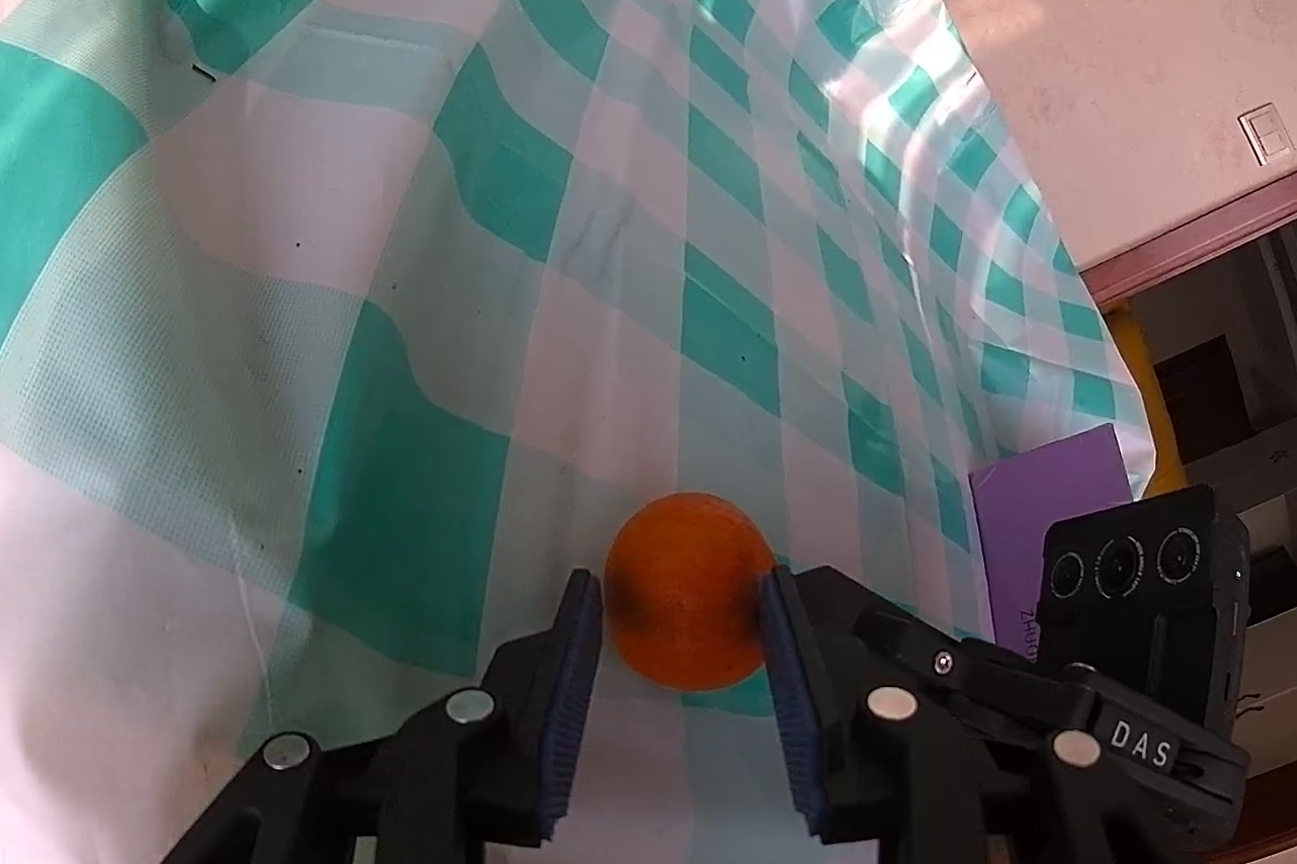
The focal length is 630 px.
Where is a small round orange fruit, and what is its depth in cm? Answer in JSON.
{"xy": [689, 581], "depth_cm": 12.6}
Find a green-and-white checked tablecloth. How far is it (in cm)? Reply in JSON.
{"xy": [485, 227], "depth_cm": 15.8}
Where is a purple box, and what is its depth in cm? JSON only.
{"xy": [1015, 524], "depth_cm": 39.9}
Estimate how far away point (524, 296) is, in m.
0.161
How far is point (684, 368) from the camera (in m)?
0.207
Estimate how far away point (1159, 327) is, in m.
3.781
